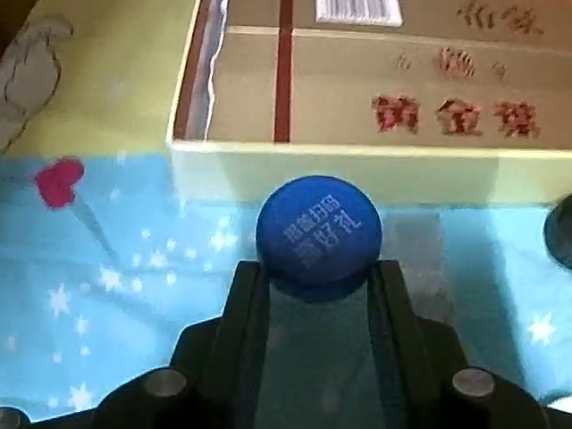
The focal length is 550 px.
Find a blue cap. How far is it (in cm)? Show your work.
Pixel: (319, 231)
Endpoints: (256, 238), (382, 238)
Apparent span = 382 - 256 = 126 px
Real span ≈ 2.8 cm
Depth = focal length × real span / apparent span = 550 × 2.8 / 126 = 12.2 cm
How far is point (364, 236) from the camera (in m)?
0.12
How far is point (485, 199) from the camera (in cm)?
19.9
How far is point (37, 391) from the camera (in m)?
0.14
